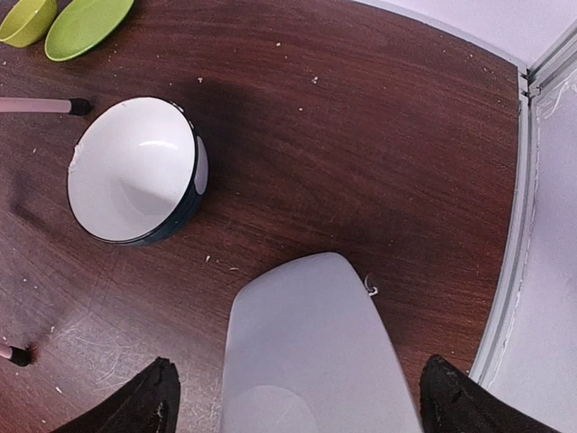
280 millimetres forward along the gripper axis — would that still leave it short of the small white bowl located at (x=139, y=167)? True or false? False
Is the gripper to the left of the small white bowl located at (x=139, y=167) in the image? True or false? False
